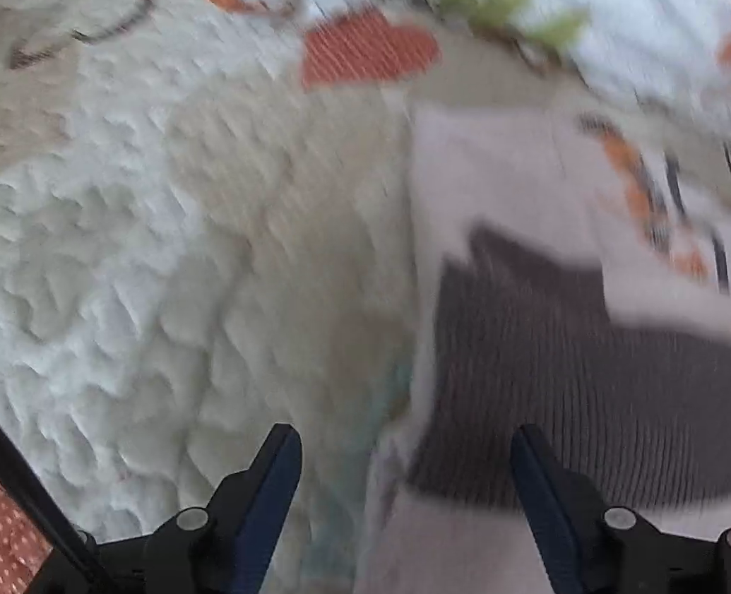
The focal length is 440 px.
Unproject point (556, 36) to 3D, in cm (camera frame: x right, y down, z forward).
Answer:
(12.5, -18.2, 23.9)

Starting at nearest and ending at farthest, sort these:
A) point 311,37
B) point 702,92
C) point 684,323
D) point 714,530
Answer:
point 714,530 < point 684,323 < point 311,37 < point 702,92

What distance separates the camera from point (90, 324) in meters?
0.134

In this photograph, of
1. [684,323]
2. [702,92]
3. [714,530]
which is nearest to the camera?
[714,530]

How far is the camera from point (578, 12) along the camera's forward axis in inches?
8.77

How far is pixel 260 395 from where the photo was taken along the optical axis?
14.2 centimetres

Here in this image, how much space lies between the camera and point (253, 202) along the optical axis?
0.171 m

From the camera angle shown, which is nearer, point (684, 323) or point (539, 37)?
point (684, 323)

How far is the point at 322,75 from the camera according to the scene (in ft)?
0.691

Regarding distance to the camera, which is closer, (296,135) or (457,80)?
(296,135)

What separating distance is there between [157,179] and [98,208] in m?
0.028

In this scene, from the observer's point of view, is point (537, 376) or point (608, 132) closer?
point (537, 376)

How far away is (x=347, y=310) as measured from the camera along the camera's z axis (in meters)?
0.162

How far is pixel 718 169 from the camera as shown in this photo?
0.818 feet

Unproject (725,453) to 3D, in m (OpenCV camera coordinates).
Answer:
(0.154, 0.066, 0.130)

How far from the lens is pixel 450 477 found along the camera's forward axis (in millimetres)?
120

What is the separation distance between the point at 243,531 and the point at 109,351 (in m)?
0.092

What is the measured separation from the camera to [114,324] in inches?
5.33

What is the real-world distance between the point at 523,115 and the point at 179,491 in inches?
9.23

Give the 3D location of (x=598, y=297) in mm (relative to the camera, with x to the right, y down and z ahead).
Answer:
(99, -1, 167)

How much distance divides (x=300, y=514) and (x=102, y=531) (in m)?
0.068

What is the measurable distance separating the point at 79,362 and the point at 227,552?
0.326ft

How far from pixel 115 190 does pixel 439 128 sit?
0.146m
